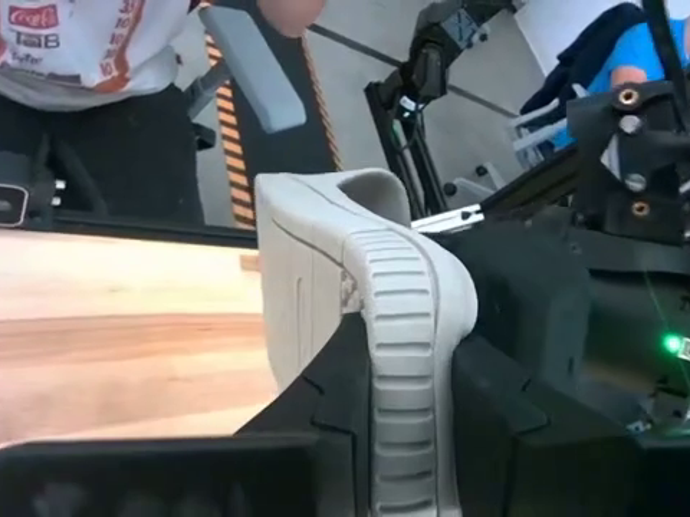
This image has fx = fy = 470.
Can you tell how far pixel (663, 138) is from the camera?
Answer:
5.5 in
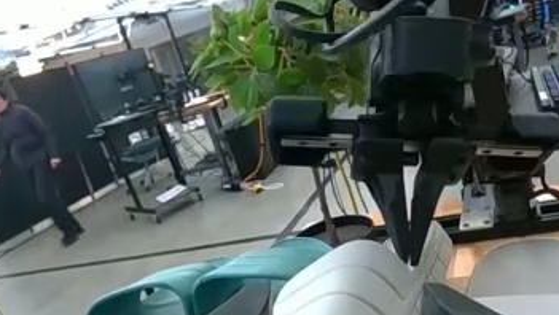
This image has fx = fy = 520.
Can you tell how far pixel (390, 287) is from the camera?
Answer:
12.4 in
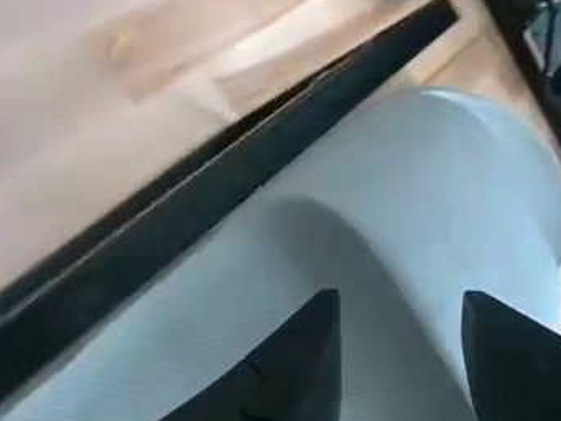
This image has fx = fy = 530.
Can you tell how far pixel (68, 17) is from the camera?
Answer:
11.7 in
